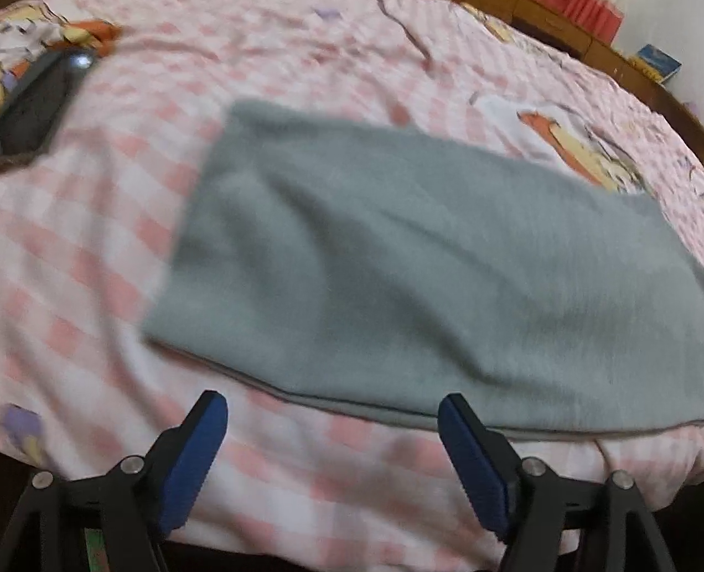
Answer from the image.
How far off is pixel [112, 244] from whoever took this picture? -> 0.128 m.
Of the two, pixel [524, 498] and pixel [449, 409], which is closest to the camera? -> Pixel [524, 498].
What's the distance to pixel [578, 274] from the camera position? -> 0.165 m.
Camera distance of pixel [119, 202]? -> 0.133 m.
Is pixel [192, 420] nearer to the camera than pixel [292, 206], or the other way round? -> Pixel [192, 420].
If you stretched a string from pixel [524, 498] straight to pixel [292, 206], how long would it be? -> 0.138 m.
